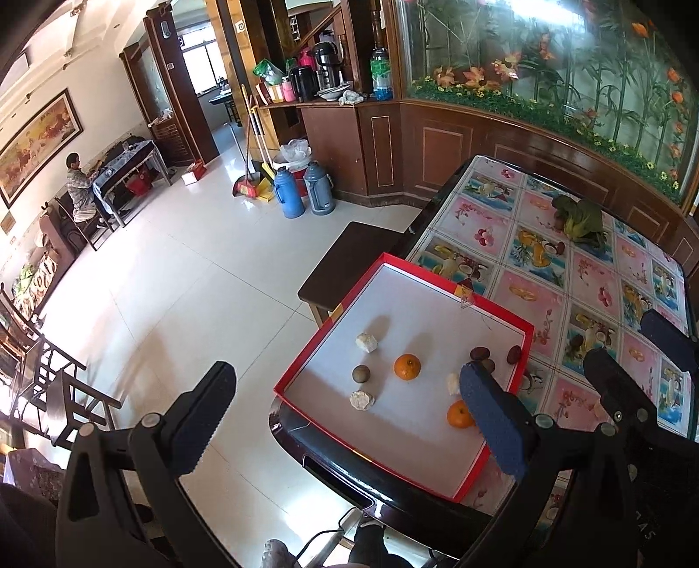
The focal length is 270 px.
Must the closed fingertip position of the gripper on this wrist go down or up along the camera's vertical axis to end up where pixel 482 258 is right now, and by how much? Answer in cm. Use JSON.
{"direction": "up", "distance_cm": 8.9}

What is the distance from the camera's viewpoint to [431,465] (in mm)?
254

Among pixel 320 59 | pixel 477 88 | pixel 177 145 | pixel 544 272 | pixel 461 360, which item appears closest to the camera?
pixel 461 360

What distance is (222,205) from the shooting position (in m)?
2.108

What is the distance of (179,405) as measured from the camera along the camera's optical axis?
72 mm

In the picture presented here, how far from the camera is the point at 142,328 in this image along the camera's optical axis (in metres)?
1.404

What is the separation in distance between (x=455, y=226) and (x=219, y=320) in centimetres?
130.8

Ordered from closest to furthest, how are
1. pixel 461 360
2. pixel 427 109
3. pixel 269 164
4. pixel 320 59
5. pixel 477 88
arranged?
pixel 461 360
pixel 477 88
pixel 427 109
pixel 320 59
pixel 269 164

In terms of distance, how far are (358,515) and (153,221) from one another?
9.844ft

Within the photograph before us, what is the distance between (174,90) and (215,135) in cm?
155.9

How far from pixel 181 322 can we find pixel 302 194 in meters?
1.189

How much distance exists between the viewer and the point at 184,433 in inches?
2.52

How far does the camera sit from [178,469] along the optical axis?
56 millimetres

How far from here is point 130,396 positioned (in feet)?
3.666

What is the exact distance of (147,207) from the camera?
8.260ft

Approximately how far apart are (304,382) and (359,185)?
1541 mm

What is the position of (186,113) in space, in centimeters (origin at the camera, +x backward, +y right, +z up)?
(-233.8, -196.0, 213.6)

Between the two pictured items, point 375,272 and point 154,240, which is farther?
point 154,240

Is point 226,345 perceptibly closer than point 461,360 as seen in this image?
No

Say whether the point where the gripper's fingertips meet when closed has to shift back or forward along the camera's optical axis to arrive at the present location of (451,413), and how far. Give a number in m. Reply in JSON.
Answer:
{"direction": "forward", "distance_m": 0.139}

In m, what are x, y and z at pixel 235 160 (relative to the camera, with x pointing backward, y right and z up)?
(-2.735, -1.316, 1.512)

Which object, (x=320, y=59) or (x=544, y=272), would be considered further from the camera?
(x=320, y=59)

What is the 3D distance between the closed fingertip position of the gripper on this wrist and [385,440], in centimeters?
21.3

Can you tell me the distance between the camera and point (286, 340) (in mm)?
1246

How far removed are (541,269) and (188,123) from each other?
3.674 m

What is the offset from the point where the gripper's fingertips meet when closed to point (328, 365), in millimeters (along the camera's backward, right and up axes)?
(-214, -24, -68)

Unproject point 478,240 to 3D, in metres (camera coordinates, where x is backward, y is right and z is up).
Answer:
(-0.460, 0.248, 0.091)
